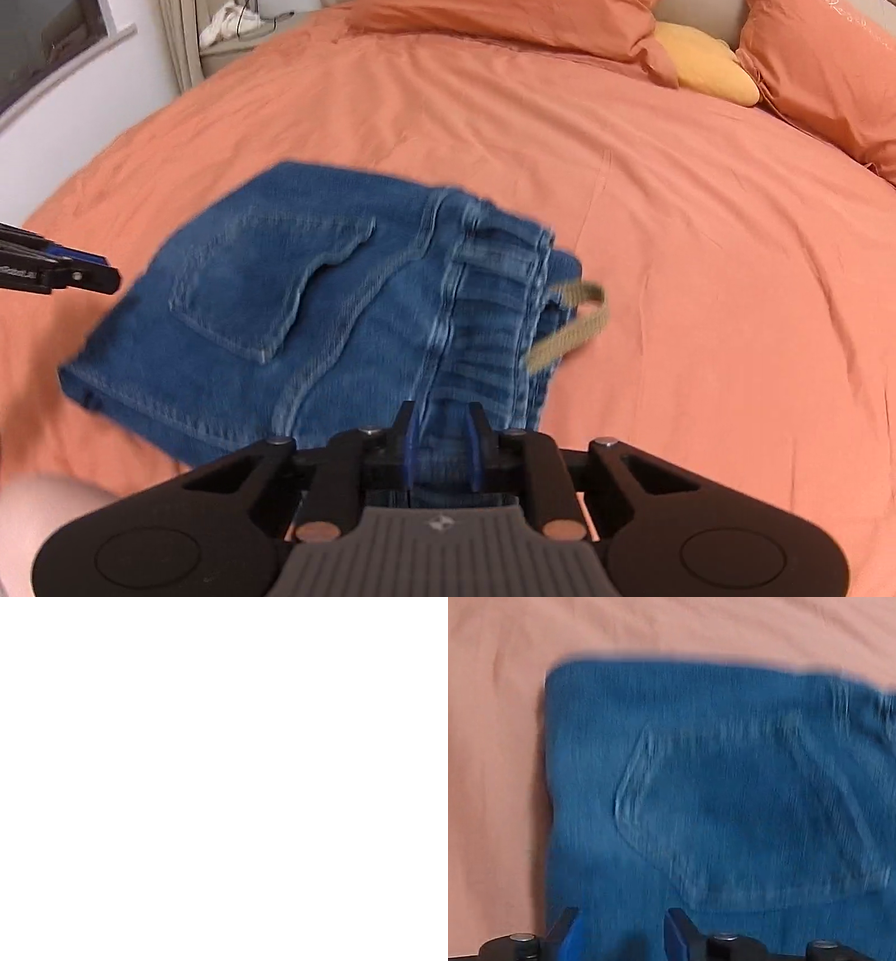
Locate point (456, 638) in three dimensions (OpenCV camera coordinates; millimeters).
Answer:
(-136, -93, 263)

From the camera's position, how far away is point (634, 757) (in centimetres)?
19.2

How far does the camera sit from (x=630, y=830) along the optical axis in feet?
0.556

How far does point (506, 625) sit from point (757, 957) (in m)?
0.265

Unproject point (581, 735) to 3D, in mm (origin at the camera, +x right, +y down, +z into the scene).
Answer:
(-39, -19, 198)

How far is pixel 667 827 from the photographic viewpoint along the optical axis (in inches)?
6.87

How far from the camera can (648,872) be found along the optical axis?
0.159 metres

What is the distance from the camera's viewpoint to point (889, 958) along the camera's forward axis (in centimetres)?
15.3

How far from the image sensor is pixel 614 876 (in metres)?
0.155

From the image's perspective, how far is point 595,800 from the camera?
6.93 inches

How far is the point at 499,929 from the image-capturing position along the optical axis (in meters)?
0.152

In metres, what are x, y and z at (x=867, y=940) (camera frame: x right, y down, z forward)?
(0.075, 0.059, 0.156)

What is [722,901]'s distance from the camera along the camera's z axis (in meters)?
0.155
